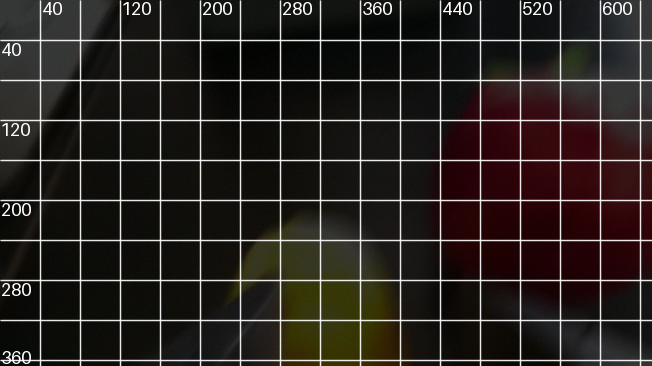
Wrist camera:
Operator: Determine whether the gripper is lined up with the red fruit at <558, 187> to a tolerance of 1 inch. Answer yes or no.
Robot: No
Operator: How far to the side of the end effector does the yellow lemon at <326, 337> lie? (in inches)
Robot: Left 0.5 inches
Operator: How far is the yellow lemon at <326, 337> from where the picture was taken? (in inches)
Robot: 4.2 inches
